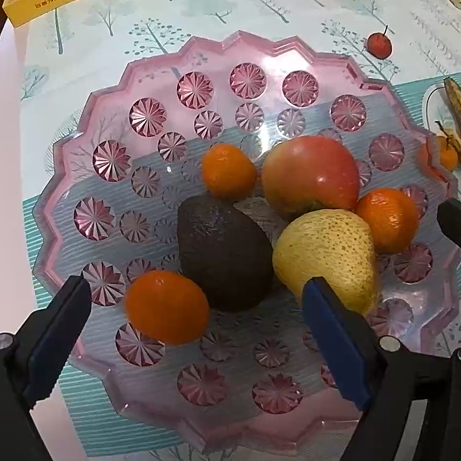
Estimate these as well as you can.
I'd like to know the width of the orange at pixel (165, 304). 1.7 inches
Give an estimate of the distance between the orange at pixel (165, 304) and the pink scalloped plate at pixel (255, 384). 2.9 inches
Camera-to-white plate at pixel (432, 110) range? 10.0 inches
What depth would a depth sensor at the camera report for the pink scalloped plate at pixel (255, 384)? 5.8 inches
